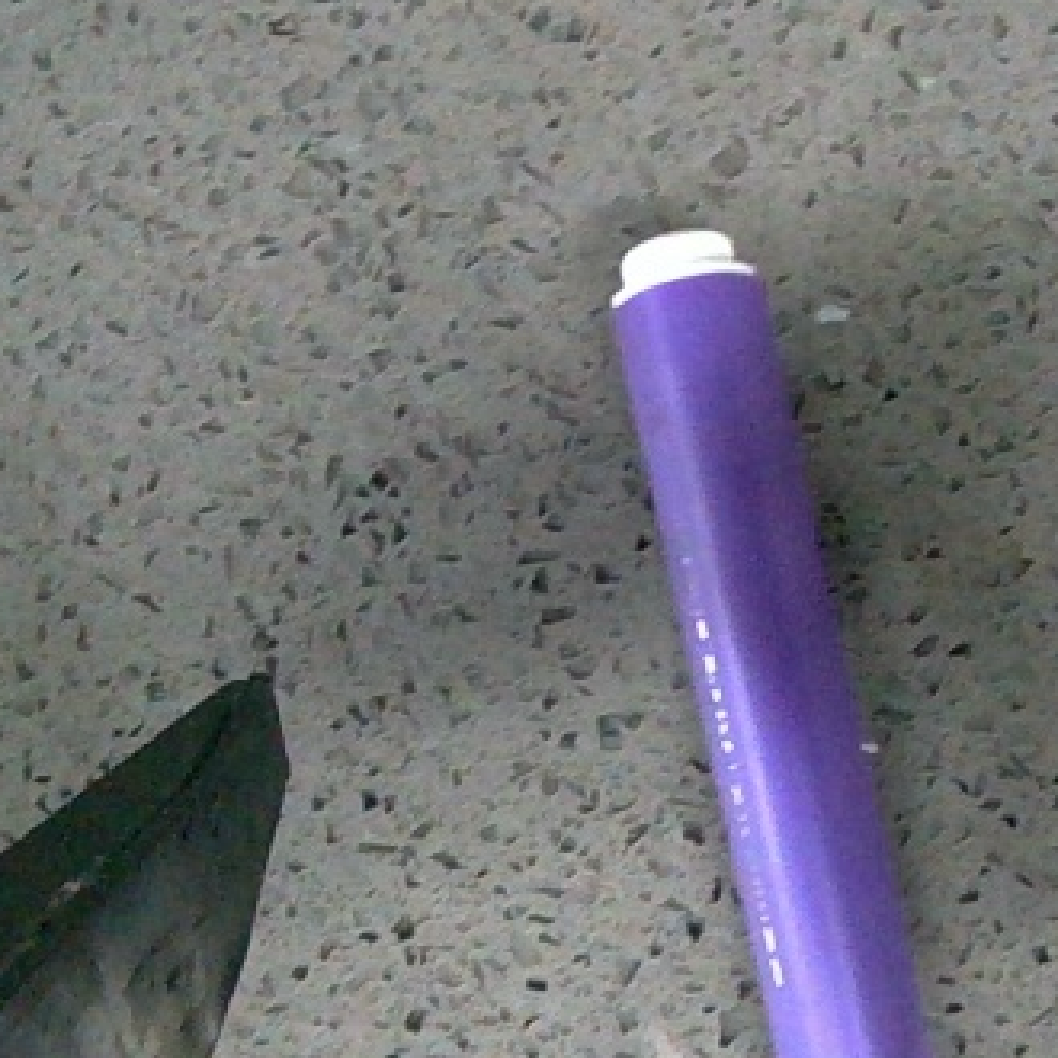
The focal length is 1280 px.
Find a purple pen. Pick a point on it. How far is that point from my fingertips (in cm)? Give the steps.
Where the fingertips would meet: at (777, 732), depth ≈ 10.2 cm
Purple pen: at (735, 508), depth ≈ 12.6 cm
Forward = object depth - fingertip depth = 12.6 - 10.2 = 2.4 cm
Right of the fingertips ≈ -0.2 cm
Down from the fingertips ≈ -1.7 cm
Straight-line distance = √(forward² + right² + down²) = √(2.4² + (-0.2)² + (-1.7)²) = 2.9 cm
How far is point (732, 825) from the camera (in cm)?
12.6
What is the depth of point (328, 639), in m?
0.14
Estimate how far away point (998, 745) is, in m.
0.13
